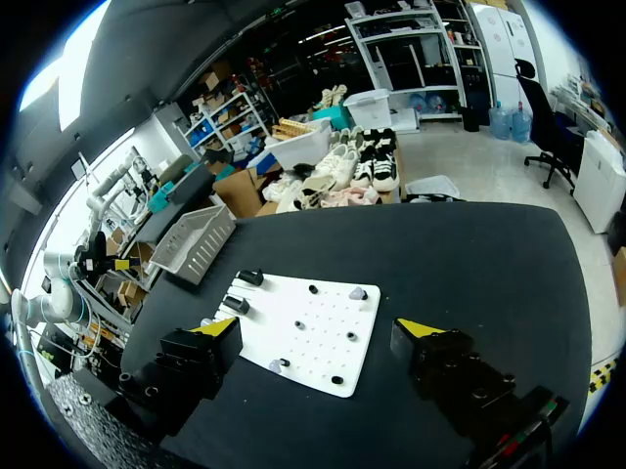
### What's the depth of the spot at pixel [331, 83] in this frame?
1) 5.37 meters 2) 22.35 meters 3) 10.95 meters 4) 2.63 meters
4) 2.63 meters

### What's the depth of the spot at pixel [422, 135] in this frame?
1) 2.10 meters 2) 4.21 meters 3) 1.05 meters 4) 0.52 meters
1) 2.10 meters

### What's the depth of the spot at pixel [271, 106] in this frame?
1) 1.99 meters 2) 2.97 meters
2) 2.97 meters

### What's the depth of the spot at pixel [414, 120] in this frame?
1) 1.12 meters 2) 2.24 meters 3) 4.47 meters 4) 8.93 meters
1) 1.12 meters

